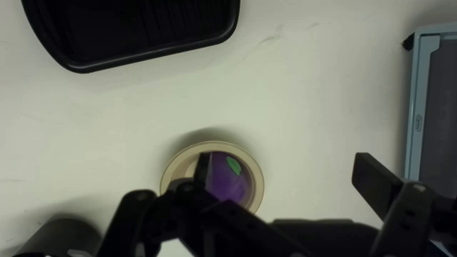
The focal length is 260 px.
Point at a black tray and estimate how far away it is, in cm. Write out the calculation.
Location: (99, 35)
Endpoints: (37, 36), (230, 36)
Size in pixels = 230 − 37 = 193 px
Actual size ≈ 23.2 cm
Depth = focal length × actual size / size in pixels = 260 × 23.2 / 193 = 31.3 cm
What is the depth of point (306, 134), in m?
0.426
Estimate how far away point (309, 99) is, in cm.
40.8
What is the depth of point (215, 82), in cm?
38.4
